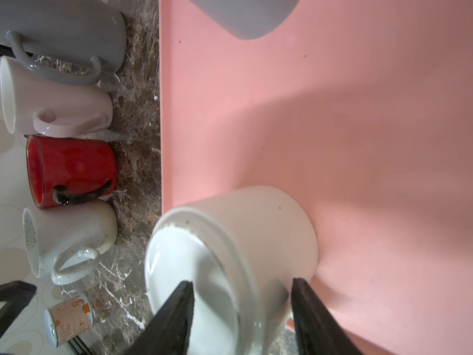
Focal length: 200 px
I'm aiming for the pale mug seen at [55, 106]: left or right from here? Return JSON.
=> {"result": "left"}
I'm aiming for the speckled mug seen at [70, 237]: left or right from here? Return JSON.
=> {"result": "left"}
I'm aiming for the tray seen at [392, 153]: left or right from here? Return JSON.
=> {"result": "right"}
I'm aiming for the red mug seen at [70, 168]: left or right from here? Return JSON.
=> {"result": "left"}
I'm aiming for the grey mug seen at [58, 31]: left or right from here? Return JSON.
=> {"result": "left"}
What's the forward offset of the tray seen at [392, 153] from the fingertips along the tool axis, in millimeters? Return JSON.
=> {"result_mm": 42}
